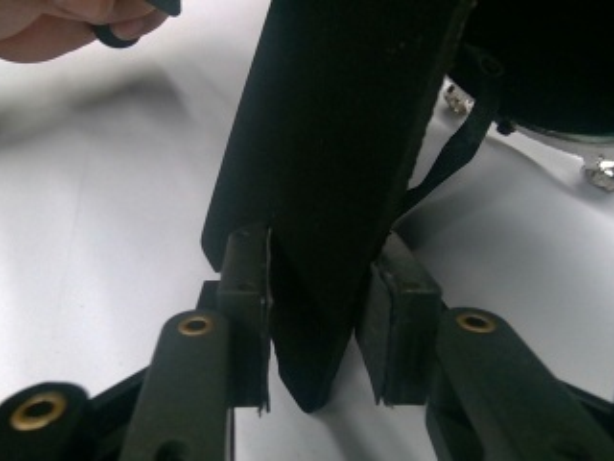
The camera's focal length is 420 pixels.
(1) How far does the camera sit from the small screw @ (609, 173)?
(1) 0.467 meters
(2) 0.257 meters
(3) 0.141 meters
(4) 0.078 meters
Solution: 3
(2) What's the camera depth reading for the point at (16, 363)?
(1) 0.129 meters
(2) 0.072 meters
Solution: 1
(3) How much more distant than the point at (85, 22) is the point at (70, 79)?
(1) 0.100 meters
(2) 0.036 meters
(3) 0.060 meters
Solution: 3
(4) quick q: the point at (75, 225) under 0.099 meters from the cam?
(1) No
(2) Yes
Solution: 1
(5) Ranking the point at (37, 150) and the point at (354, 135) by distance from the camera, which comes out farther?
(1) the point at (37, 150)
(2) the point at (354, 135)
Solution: 1
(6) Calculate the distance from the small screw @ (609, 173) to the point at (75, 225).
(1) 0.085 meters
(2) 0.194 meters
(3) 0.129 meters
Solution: 2
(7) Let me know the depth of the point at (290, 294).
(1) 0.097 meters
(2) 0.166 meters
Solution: 1
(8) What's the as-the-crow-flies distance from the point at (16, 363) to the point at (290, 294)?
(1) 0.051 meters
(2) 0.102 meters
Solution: 2
